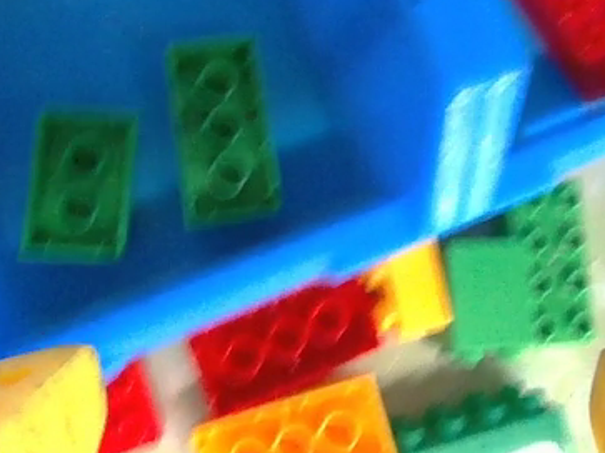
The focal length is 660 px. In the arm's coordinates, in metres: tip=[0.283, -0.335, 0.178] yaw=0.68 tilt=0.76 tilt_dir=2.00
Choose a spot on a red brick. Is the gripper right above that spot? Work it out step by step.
Red brick: pixel (289, 343)
Spot straight below the gripper: (265, 307)
Offset right in the image ≈ 0.012 m
Offset up in the image ≈ -0.014 m
Image right, in the arm's axes = (cos(yaw), sin(yaw)) = (cos(0.68), sin(0.68)) = (0.778, 0.629)
Image up, in the arm's axes = (-sin(yaw), cos(yaw)) = (-0.629, 0.778)
Move = offset right * image right + offset up * image up = 0.012 * (0.778, 0.629) + (-0.014) * (-0.629, 0.778) = (0.018, -0.003) m
New position = tip + move = (0.283, -0.335) + (0.018, -0.003) = (0.301, -0.338) m
Length of the move = sqrt(0.018^2 + (-0.003)^2) = 0.018 m
Lined up (within 0.02 m)? 0.018 < 0.02, so yes
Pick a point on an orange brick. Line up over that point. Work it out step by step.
Orange brick: pixel (294, 445)
Spot straight below the gripper: (265, 307)
Offset right in the image ≈ 0.015 m
Offset up in the image ≈ -0.047 m
Image right, in the arm's axes = (cos(yaw), sin(yaw)) = (cos(0.68), sin(0.68)) = (0.778, 0.629)
Image up, in the arm's axes = (-sin(yaw), cos(yaw)) = (-0.629, 0.778)
Move = offset right * image right + offset up * image up = 0.015 * (0.778, 0.629) + (-0.047) * (-0.629, 0.778) = (0.041, -0.027) m
New position = tip + move = (0.283, -0.335) + (0.041, -0.027) = (0.324, -0.362) m
Length of the move = sqrt(0.041^2 + (-0.027)^2) = 0.049 m
Lined up to begin with (within 0.02 m)? 0.049 >= 0.02, so no
